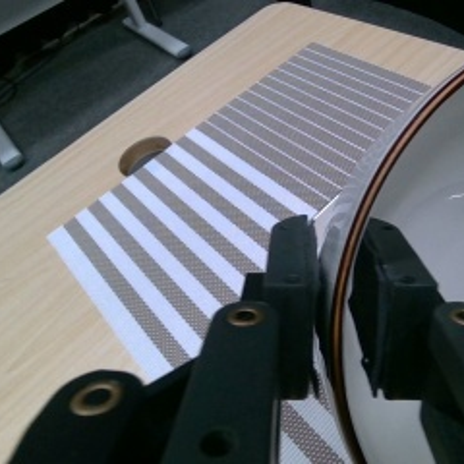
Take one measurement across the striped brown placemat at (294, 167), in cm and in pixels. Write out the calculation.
Actual span ≈ 30.2 cm
Edge pixels: (100, 311), (413, 81)
Span in the image = √((413 - 100)² + (311 - 81)²) = 388 px
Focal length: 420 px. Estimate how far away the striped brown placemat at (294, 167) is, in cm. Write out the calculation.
Distance = focal length · actual span / span in the image = 420 · 30.2 / 388 = 32.7 cm
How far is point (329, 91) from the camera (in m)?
0.368
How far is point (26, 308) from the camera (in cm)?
29.2
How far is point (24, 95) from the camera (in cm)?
177.5
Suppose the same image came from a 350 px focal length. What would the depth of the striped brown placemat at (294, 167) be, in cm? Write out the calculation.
Distance = focal length · actual span / span in the image = 350 · 30.2 / 388 = 27.2 cm
